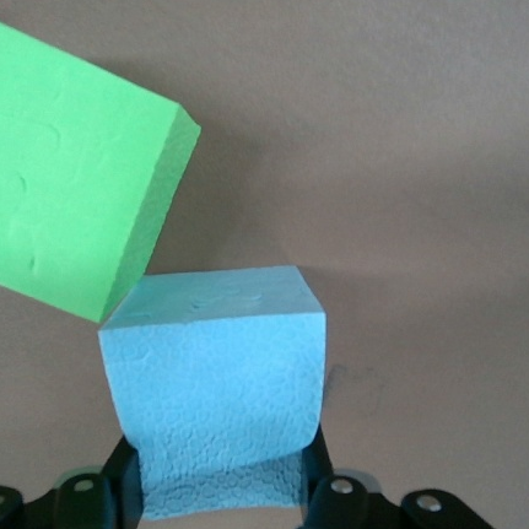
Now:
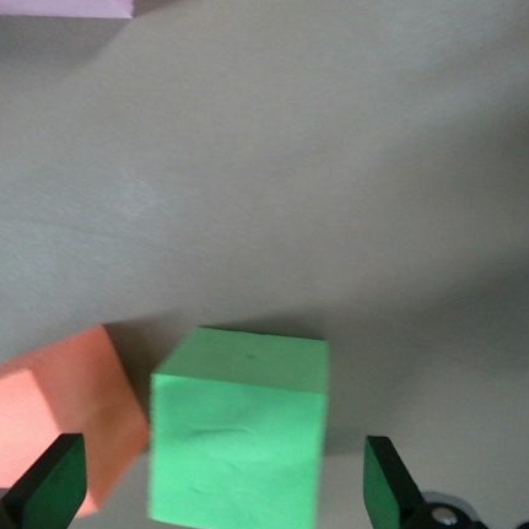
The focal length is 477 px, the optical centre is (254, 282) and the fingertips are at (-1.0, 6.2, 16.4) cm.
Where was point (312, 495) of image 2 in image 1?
[123, 248]
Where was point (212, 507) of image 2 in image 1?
out of view
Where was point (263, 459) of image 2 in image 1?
[64, 179]
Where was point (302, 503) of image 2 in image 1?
[106, 259]
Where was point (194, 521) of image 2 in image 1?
out of view
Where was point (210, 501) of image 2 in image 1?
out of view
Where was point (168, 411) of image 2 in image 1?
out of view
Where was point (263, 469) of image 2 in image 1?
[60, 194]
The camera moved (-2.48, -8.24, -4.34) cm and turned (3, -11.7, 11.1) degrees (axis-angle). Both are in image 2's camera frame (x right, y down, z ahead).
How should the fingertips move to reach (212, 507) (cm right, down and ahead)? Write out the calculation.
In image 1: out of view, so can't triangulate
Depth by eye ≈ 17.3 cm
Right of the camera = (x - centre x) * depth / focal length = (212 - 254) * 17.3 / 477 = -1.5 cm
Down from the camera = (y - centre y) * depth / focal length = (507 - 282) * 17.3 / 477 = 8.2 cm
Offset = (right, down, depth) - fingertips = (-1.5, 8.2, 17.3) - (-1.0, 6.2, 16.4) = (-0.5, 2.0, 0.9) cm
Is that point where the fingertips would close? no
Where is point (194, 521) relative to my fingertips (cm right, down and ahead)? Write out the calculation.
In image 1: out of view, so can't triangulate
Depth by eye ≈ 17.6 cm
Right of the camera = (x - centre x) * depth / focal length = (194 - 254) * 17.6 / 477 = -2.2 cm
Down from the camera = (y - centre y) * depth / focal length = (521 - 282) * 17.6 / 477 = 8.8 cm
Offset = (right, down, depth) - fingertips = (-2.2, 8.8, 17.6) - (-1.0, 6.2, 16.4) = (-1.2, 2.6, 1.2) cm
Is that point where the fingertips would close? no
